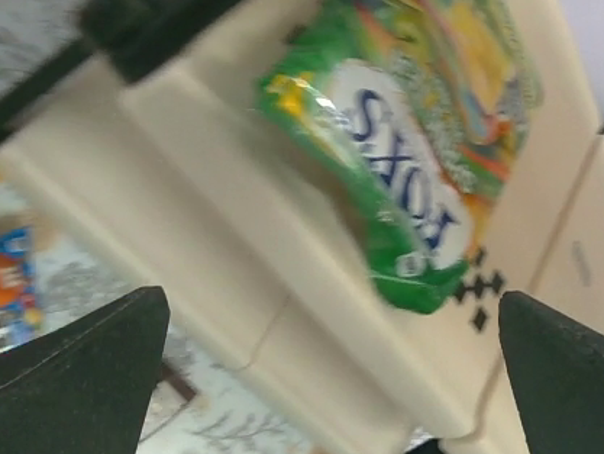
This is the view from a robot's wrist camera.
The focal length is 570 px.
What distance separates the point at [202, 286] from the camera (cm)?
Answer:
about 41.5 cm
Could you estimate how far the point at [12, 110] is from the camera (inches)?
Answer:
about 12.8 in
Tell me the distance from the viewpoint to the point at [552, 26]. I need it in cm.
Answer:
about 32.1 cm
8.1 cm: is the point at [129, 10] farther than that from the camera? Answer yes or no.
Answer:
yes
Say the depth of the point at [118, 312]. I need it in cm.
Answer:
about 12.4 cm
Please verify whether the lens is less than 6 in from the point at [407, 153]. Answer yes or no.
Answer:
no
